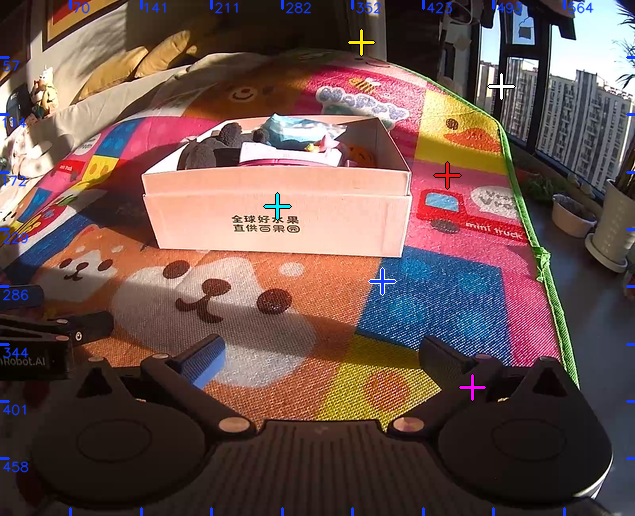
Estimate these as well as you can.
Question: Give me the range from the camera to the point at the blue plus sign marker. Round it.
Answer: Looks like 19 cm.

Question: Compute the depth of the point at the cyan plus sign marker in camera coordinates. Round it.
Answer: 19 cm, roughly.

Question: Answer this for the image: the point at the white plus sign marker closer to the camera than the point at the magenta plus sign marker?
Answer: no

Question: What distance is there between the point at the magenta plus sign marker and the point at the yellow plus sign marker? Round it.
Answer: My estimate is 92 cm.

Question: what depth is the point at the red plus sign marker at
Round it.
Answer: 33 cm or so.

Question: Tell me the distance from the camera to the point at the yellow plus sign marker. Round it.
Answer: Depth: 67 cm.

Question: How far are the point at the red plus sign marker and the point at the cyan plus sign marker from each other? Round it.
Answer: Straight line: 25 cm.

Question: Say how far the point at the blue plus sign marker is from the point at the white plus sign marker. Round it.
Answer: Around 331 cm, point to point.

